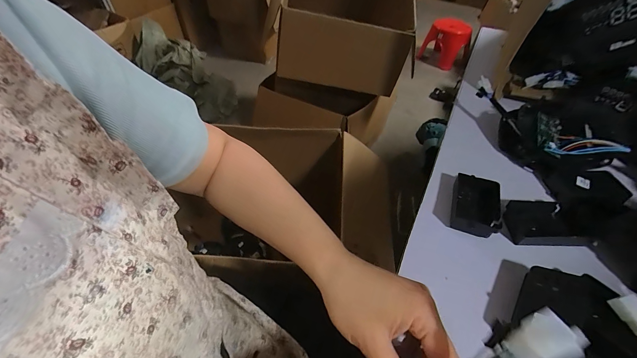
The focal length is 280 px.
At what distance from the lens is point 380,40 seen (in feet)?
3.29

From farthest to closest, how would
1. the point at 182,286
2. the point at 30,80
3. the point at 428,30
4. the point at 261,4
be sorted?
the point at 428,30
the point at 261,4
the point at 182,286
the point at 30,80

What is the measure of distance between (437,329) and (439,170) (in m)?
0.30

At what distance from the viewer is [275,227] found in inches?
11.39

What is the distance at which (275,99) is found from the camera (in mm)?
1232

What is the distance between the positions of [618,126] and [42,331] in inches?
27.82

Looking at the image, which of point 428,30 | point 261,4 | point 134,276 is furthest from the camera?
point 428,30

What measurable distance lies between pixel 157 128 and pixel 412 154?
1.46 m

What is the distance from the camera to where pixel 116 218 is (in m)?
0.18

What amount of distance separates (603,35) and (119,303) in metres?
0.71

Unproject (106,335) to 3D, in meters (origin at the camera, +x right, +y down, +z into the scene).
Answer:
(-0.122, 0.090, 0.163)

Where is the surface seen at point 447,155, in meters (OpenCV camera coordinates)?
(0.220, -0.039, 0.483)

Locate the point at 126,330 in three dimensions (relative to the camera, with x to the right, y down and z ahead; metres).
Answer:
(-0.117, 0.092, 0.172)

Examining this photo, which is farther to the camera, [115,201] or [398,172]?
[398,172]

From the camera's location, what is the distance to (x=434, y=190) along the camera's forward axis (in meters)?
0.42

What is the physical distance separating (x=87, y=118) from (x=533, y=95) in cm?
70.4

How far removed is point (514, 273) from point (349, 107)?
3.537 feet

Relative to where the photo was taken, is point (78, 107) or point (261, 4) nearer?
point (78, 107)

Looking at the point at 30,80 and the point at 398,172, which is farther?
the point at 398,172

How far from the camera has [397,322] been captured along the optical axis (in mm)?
209

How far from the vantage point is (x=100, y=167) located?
0.18 metres

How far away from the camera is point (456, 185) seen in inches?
16.56

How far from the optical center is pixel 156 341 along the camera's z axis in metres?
0.19
